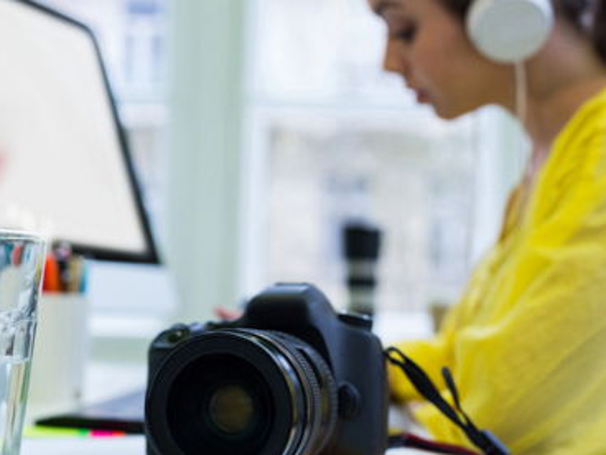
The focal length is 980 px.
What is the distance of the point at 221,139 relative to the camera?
6.22 feet

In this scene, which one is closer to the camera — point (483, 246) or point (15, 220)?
point (15, 220)

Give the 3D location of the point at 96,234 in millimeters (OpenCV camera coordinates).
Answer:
(-248, 9, 1163)

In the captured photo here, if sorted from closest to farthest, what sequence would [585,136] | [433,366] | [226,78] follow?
[585,136], [433,366], [226,78]

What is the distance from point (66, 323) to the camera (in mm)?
872

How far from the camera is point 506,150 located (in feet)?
6.46

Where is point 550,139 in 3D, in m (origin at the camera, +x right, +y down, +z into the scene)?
(0.30, -0.11, 1.23)

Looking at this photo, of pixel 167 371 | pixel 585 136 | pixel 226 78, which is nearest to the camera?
pixel 167 371

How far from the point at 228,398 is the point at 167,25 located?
1534 mm

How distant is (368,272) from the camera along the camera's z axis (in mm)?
1525

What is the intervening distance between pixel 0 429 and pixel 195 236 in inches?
55.5

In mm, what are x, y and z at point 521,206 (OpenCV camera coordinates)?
(277, -27, 1294)

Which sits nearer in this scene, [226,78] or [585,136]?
[585,136]

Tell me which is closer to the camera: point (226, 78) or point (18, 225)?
point (18, 225)

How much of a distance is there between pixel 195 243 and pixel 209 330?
1.37 metres

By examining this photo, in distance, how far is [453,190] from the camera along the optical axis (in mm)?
2072

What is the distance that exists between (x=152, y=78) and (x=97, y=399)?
1.17 meters

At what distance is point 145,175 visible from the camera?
1.97m

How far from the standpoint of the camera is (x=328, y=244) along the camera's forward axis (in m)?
2.07

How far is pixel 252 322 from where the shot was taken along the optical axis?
0.58 m

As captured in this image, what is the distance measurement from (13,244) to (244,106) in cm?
145

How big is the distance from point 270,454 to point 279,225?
1.56m

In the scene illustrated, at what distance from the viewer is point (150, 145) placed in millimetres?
1982
